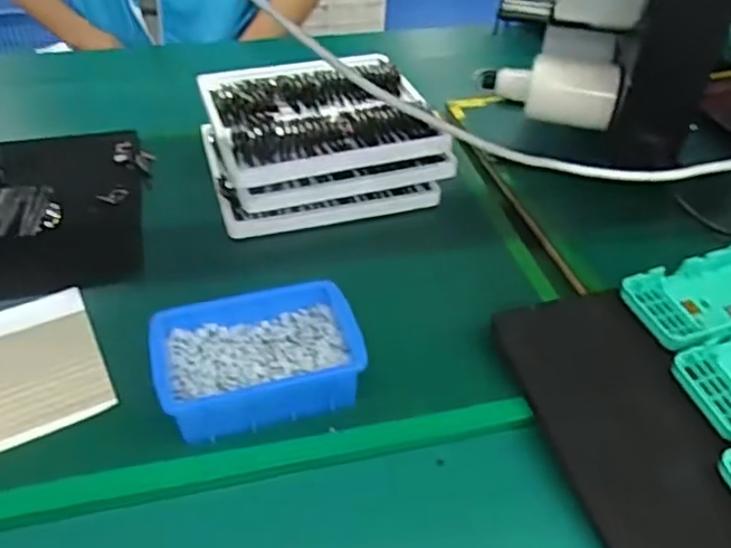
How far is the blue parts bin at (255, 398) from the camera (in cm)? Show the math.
Edge pixels: (152, 382), (364, 339)
Physical size ≈ 16.9 cm
Size in pixels = sqrt((364 - 152)^2 + (382 - 339)^2) = 216 px
Focal length ≈ 660 px
Distance = focal length * physical size / size in pixels = 660 * 16.9 / 216 = 51.6 cm
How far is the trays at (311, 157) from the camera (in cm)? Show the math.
Edge pixels: (212, 179), (453, 140)
Physical size ≈ 26.9 cm
Size in pixels = sqrt((453 - 212)^2 + (179 - 140)^2) = 244 px
Distance = focal length * physical size / size in pixels = 660 * 26.9 / 244 = 72.8 cm
